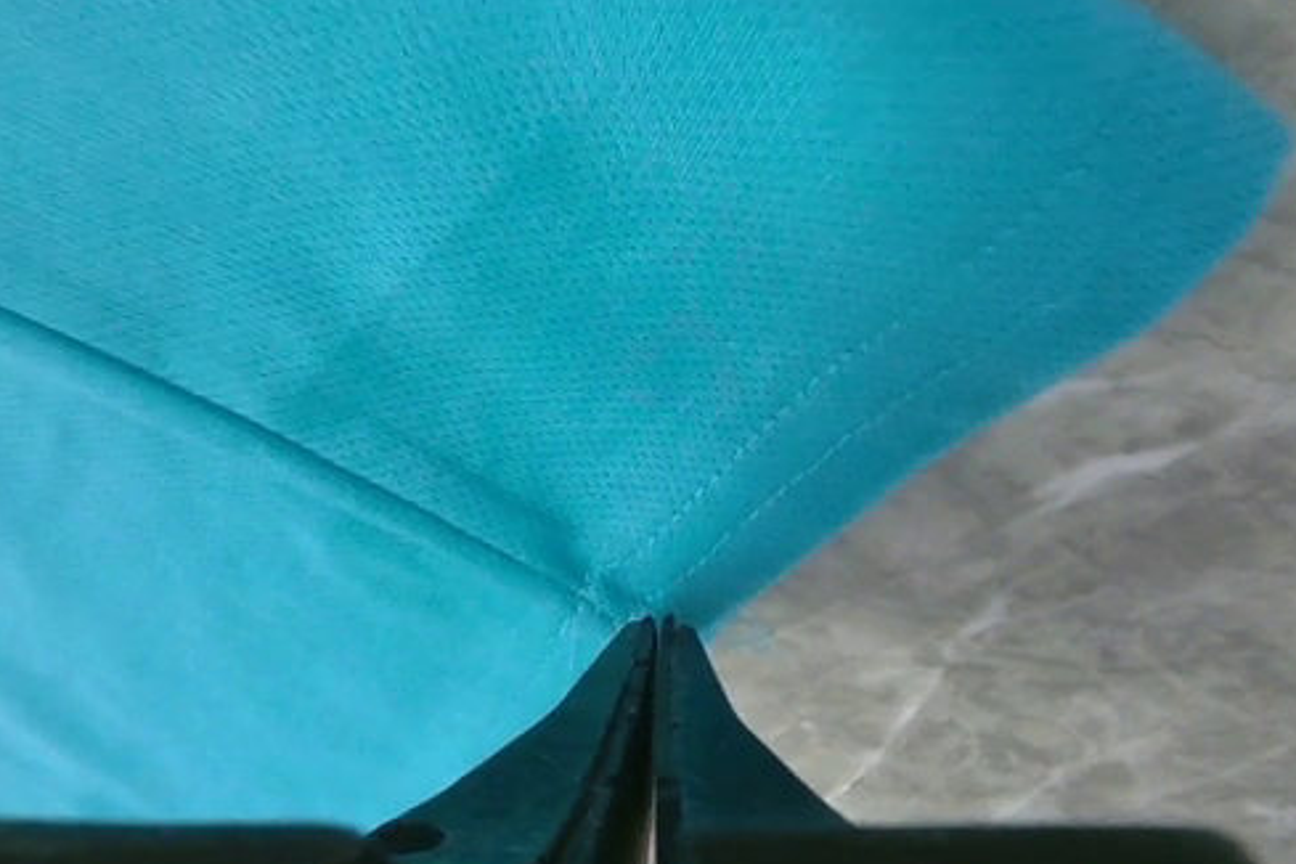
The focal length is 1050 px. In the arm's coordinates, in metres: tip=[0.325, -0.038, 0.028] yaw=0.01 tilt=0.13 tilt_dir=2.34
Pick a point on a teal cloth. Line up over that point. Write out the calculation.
Teal cloth: at (369, 295)
Going straight down, the gripper lands at: (669, 563)
Gap right in the picture ≈ -0.037 m
Gap up in the picture ≈ 0.046 m
Picture right, in the arm's axes = (cos(yaw), sin(yaw)) = (cos(0.01), sin(0.01)) = (1.000, 0.010)
Picture up, in the arm's axes = (-sin(yaw), cos(yaw)) = (-0.010, 1.000)
Move = gap right × picture right + gap up × picture up = -0.037 × (1.000, 0.010) + 0.046 × (-0.010, 1.000) = (-0.037, 0.046) m
Goal = tip + move = (0.325, -0.038) + (-0.037, 0.046) = (0.288, 0.008) m
Length of the move = √((-0.037)² + 0.046²) = 0.059 m
Already lined up (within 0.02 m)? 0.059 ≥ 0.02, so no
